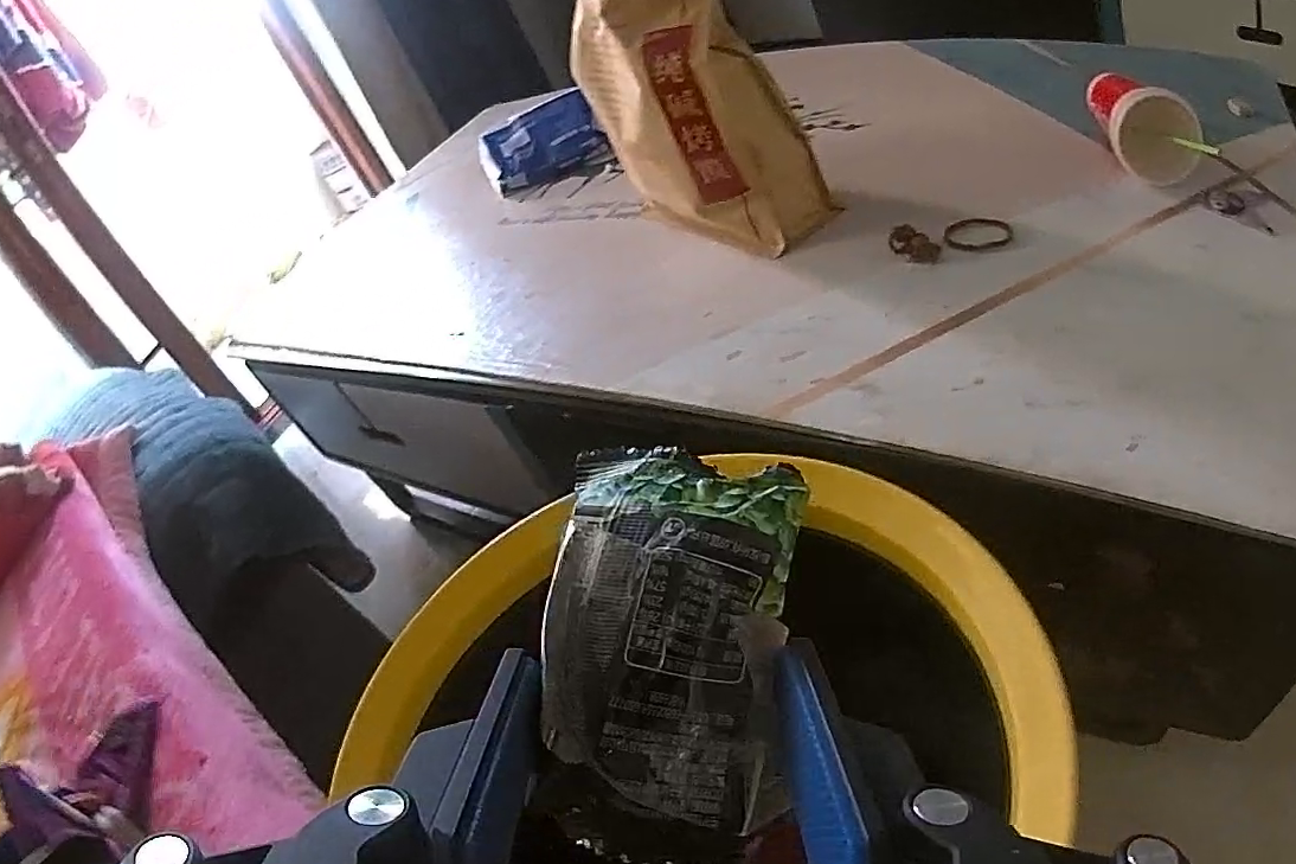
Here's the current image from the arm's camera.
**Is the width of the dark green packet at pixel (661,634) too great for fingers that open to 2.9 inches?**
No.

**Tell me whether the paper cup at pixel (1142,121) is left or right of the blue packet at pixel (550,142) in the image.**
Right.

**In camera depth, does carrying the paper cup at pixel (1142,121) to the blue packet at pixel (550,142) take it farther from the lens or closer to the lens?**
Farther.

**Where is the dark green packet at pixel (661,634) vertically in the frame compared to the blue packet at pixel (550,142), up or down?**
Down.

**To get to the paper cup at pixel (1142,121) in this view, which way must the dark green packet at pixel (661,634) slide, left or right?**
Right.

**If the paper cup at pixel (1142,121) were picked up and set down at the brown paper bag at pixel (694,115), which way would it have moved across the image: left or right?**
Left.

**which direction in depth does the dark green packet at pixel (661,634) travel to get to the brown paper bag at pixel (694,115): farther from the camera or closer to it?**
Farther.

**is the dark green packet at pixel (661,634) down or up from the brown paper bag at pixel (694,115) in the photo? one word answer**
Down.

